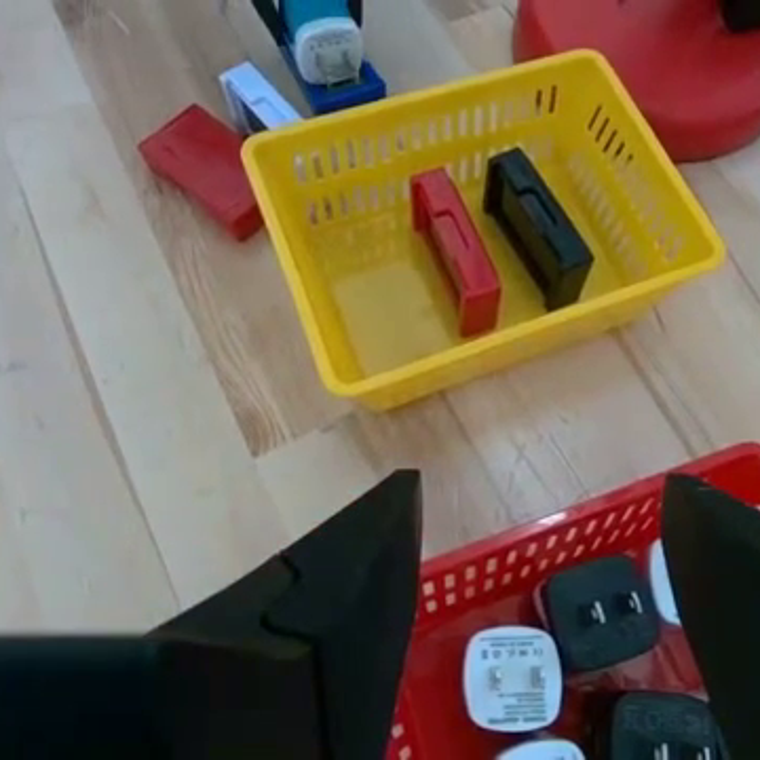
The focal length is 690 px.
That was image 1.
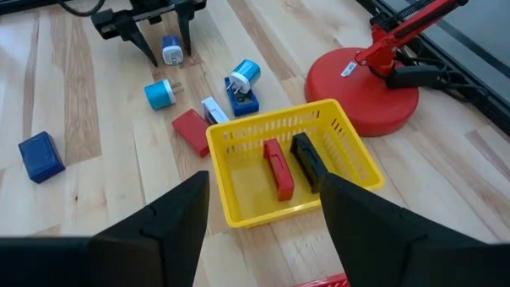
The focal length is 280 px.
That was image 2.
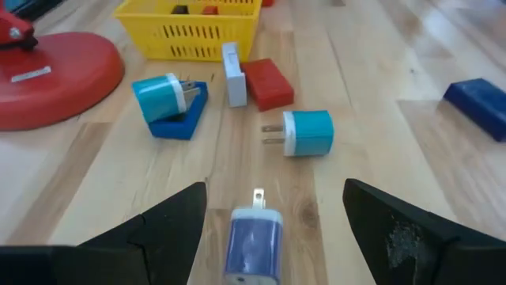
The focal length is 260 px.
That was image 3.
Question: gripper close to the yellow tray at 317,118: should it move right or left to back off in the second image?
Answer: Left

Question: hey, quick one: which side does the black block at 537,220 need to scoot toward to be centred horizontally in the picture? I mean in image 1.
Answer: Left

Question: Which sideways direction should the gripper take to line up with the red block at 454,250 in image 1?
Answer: Left

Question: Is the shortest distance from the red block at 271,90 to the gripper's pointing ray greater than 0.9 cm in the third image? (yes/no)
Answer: Yes

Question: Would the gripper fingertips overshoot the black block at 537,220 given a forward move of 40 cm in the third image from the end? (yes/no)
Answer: Yes

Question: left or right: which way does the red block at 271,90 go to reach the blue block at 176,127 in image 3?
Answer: Left

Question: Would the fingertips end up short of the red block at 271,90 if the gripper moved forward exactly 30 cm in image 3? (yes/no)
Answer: No

